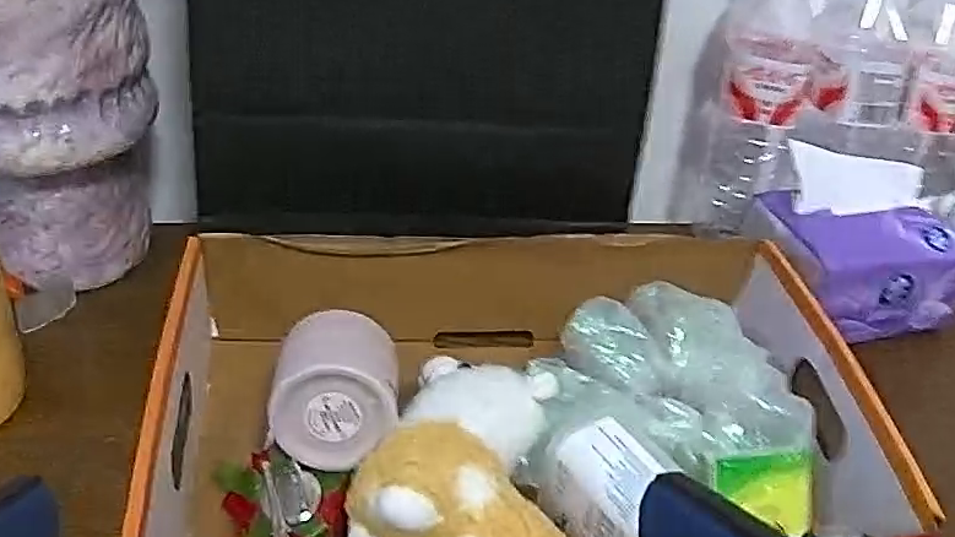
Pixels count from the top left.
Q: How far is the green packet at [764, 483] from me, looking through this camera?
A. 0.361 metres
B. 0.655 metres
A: A
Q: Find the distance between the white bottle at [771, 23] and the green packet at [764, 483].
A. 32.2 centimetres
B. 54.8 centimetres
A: A
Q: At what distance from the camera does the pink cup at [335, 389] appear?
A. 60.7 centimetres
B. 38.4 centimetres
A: B
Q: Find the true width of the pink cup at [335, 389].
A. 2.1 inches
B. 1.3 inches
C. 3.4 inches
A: A
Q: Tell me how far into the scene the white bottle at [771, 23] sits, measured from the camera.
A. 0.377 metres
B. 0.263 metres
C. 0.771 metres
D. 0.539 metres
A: D
